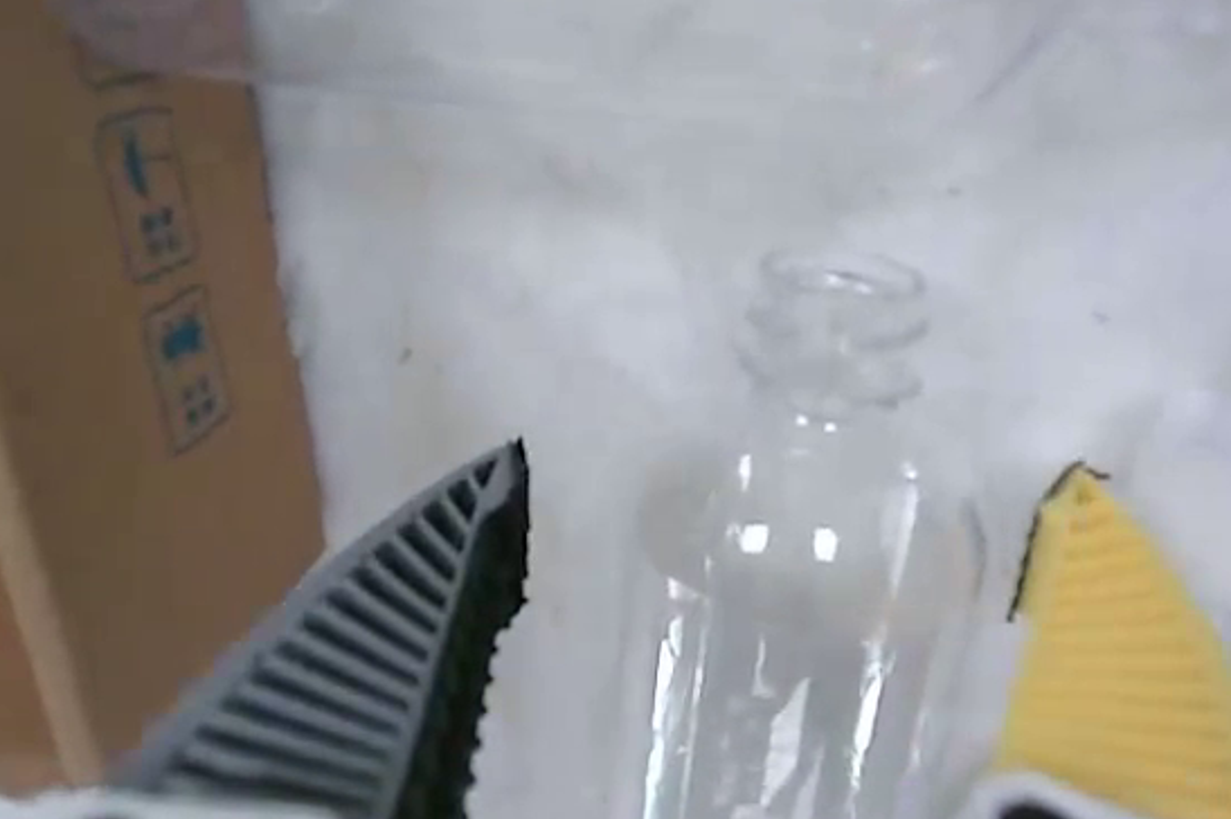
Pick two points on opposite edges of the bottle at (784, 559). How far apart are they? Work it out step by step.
True size ≈ 4.9 cm
Opposite edges: (644, 545), (980, 579)
Apparent size = √((980 − 644)² + (579 − 545)²) = 338 px
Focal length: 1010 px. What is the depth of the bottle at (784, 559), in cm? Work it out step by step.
Distance = focal length × true size / apparent size = 1010 × 4.9 / 338 = 14.6 cm
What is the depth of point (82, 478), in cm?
11.3
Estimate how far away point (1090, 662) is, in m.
0.09
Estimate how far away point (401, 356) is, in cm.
15.9
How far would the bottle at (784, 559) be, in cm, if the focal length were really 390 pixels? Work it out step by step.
Distance = focal length × true size / apparent size = 390 × 4.9 / 338 = 5.7 cm
